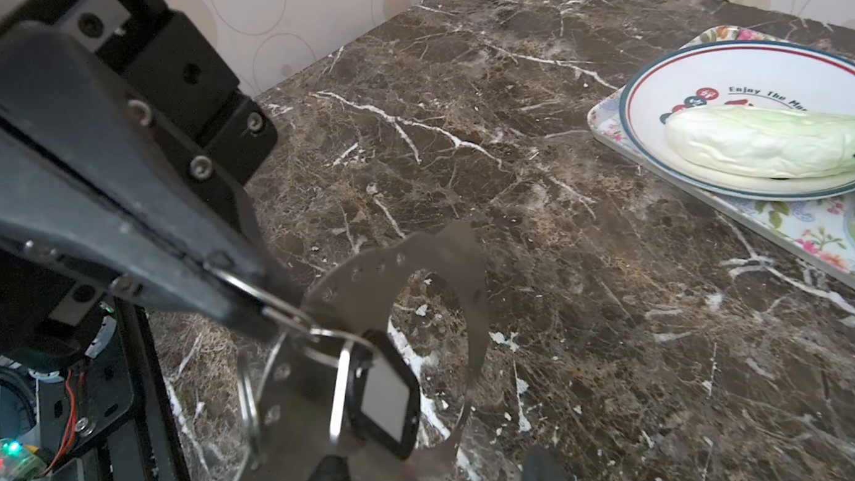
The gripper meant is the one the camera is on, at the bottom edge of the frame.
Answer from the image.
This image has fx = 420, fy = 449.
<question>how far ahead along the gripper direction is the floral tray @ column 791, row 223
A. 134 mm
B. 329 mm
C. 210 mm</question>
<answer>C</answer>
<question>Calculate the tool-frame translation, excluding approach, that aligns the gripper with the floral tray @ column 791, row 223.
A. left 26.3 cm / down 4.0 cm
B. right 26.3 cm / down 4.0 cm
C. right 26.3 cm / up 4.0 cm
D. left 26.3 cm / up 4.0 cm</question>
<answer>B</answer>
